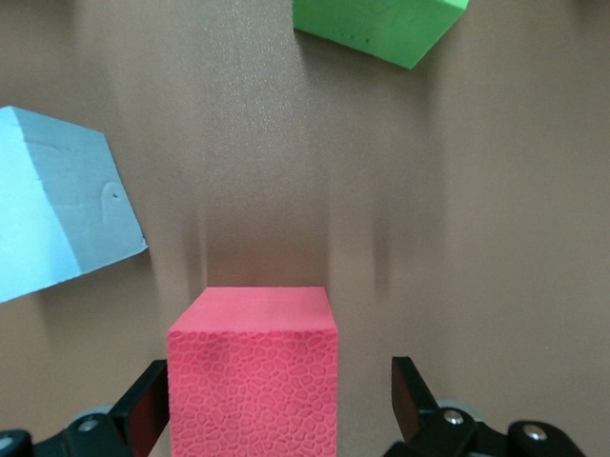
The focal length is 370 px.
Input: From the camera's view, which side of the red block at (253, 349) faces away from the light blue block at (69, 223), left or right, so a sideways reach there won't hit the light blue block at (69, 223)?
Output: Right.
Input: If you stood behind the camera looking the way it points, which hand would be on the side of the light blue block at (69, 223): left or right?
Output: Left.
Input: If this shot were displayed mirrored, like a selfie preview, is the red block at (253, 349) on the left or right of the green block at (396, 30)?
Output: Right.
